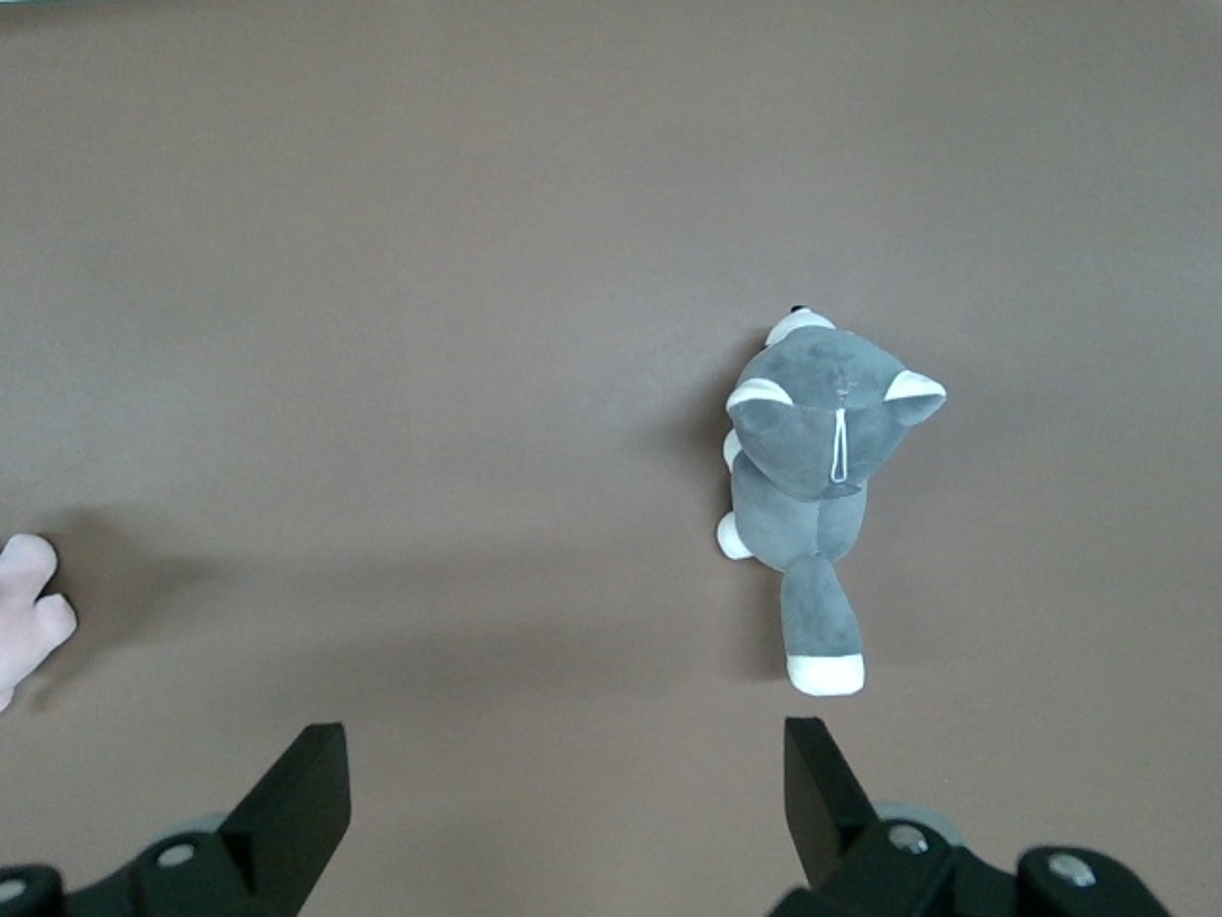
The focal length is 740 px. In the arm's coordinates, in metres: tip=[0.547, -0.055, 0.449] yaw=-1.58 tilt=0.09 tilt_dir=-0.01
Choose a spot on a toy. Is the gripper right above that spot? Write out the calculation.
Toy: pixel (825, 402)
Spot straight below the gripper: (598, 520)
Error right in the picture: about 0.147 m
Error up in the picture: about 0.087 m
Picture right, in the arm's axes = (cos(yaw), sin(yaw)) = (cos(-1.58), sin(-1.58)) = (-0.009, -1.000)
Picture up, in the arm's axes = (-sin(yaw), cos(yaw)) = (1.000, -0.009)
Move = error right * picture right + error up * picture up = 0.147 * (-0.009, -1.000) + 0.087 * (1.000, -0.009) = (0.086, -0.148) m
New position = tip + move = (0.547, -0.055) + (0.086, -0.148) = (0.633, -0.203) m
Length of the move = sqrt(0.086^2 + (-0.148)^2) = 0.171 m
Lined up (within 0.02 m)? 0.171 >= 0.02, so no
